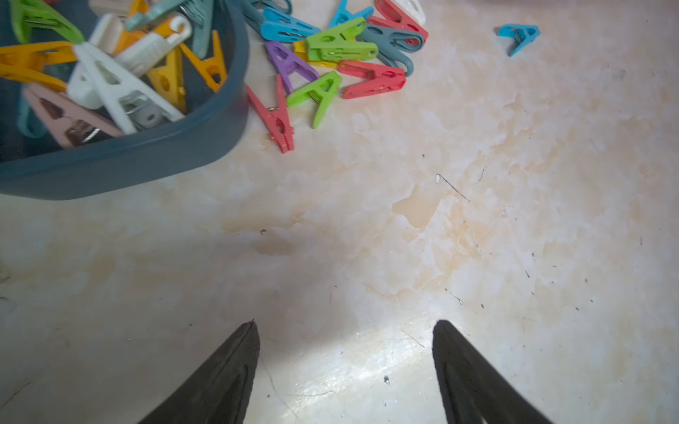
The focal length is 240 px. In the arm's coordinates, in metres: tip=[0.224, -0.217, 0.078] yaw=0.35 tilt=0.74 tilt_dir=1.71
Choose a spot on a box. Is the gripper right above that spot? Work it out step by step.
Box: pixel (147, 161)
Going straight down, the gripper lands at: (321, 311)
Error right in the image: about -0.094 m
Error up in the image: about 0.076 m
Image right, in the arm's axes = (cos(yaw), sin(yaw)) = (cos(0.35), sin(0.35)) = (0.939, 0.343)
Image up, in the arm's axes = (-sin(yaw), cos(yaw)) = (-0.343, 0.939)
Move = error right * image right + error up * image up = -0.094 * (0.939, 0.343) + 0.076 * (-0.343, 0.939) = (-0.114, 0.039) m
New position = tip + move = (0.224, -0.217) + (-0.114, 0.039) = (0.110, -0.178) m
Distance to move = sqrt((-0.114)^2 + 0.039^2) = 0.120 m
Lined up (within 0.02 m)? 0.120 >= 0.02, so no
